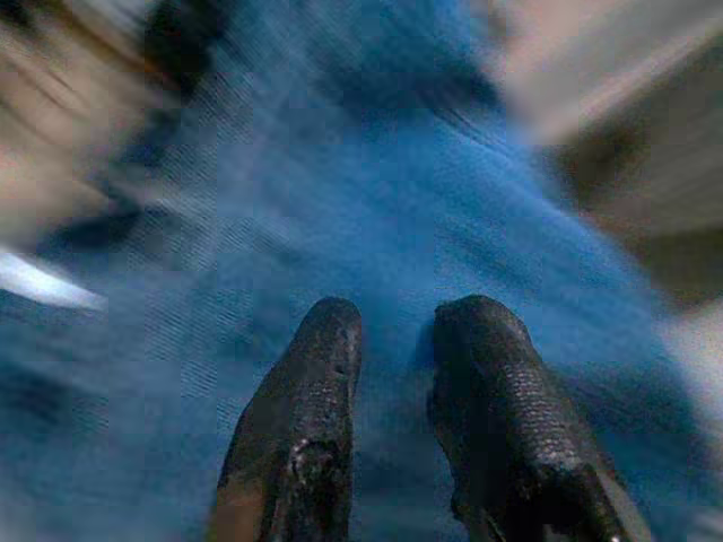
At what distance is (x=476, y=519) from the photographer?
0.214 ft

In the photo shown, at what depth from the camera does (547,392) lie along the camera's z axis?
0.208ft

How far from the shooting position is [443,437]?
7.9 cm

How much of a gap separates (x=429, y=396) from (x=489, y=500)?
0.03 meters

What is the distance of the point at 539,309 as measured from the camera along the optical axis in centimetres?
10.9

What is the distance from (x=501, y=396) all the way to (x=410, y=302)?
47 millimetres

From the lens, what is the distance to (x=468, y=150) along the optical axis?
0.12 meters

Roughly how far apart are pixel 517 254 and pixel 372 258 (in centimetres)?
3.7

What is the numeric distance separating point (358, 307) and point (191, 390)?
0.04m

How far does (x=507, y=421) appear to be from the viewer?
6.2 centimetres

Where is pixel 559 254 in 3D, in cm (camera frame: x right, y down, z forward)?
(5.0, -0.3, 11.4)

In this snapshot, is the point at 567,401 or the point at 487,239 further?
the point at 487,239

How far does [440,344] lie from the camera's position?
0.09 m

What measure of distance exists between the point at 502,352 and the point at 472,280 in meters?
0.04

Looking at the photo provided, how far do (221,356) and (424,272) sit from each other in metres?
0.05

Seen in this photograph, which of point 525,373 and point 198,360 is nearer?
point 525,373

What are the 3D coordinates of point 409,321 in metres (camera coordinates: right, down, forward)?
(0.011, 0.013, 0.108)

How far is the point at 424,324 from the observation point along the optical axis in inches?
4.22

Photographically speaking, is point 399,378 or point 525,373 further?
point 399,378

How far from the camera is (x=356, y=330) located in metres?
0.09

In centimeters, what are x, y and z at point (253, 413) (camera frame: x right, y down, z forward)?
(-1.6, 2.1, 6.6)
